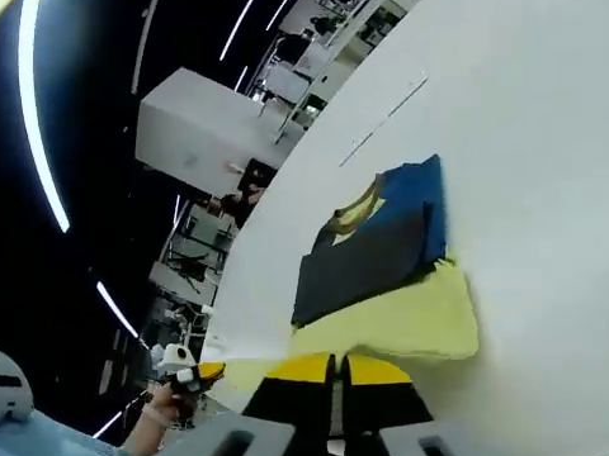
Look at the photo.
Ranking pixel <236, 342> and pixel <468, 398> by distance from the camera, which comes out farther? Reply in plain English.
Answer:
Looks like pixel <236, 342>.
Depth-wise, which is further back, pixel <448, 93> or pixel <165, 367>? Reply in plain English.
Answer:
Farther: pixel <165, 367>
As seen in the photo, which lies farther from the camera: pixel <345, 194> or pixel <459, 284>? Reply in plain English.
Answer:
The more distant is pixel <345, 194>.
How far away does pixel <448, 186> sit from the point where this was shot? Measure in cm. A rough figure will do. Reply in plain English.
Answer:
Roughly 28 cm from the viewpoint.
